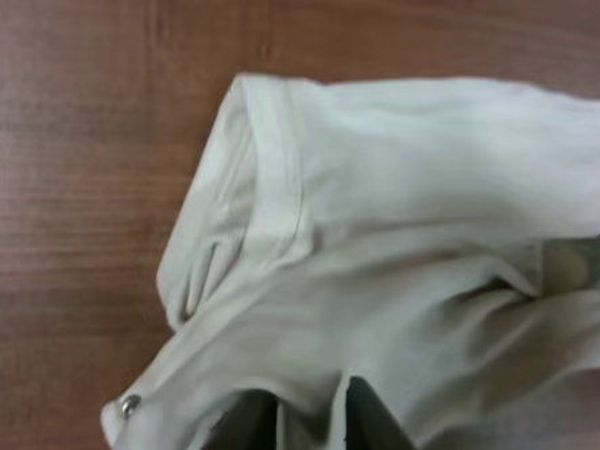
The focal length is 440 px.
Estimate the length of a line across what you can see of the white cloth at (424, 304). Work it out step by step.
Physical size: about 15.5 cm
Edge pixels: (424, 80), (424, 442)
Size in the image = 442 - 80 = 362 px
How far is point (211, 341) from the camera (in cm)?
15.8
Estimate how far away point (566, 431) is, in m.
0.223
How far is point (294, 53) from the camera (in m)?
0.156
